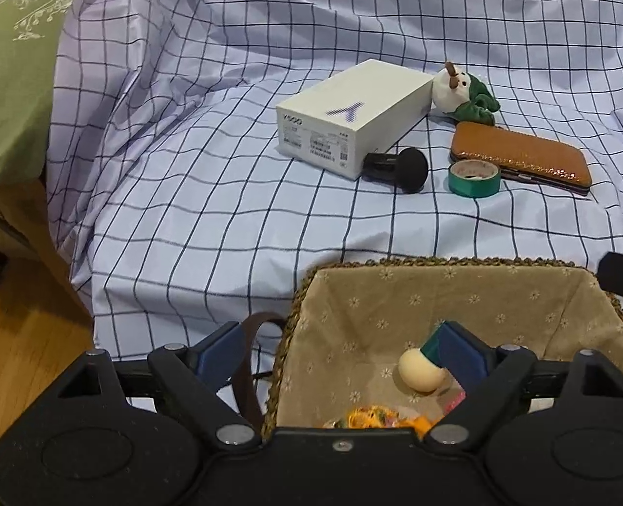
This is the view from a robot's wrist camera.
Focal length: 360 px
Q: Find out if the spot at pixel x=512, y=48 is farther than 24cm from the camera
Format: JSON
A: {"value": true}
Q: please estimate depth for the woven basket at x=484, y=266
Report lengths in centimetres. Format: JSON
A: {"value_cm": 24.9}
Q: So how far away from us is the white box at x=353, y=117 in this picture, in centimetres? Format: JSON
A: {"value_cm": 30.9}
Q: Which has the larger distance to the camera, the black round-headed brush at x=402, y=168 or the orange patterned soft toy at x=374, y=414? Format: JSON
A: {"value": "black round-headed brush"}
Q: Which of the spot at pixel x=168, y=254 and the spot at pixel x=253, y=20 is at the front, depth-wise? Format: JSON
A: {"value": "spot at pixel x=168, y=254"}
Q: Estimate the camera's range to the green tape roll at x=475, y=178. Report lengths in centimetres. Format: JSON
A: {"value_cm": 29.2}
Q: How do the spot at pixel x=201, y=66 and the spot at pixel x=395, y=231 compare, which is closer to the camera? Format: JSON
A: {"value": "spot at pixel x=395, y=231"}
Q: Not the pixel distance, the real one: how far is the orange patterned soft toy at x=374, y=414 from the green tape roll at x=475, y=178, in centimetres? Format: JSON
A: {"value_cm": 21.6}
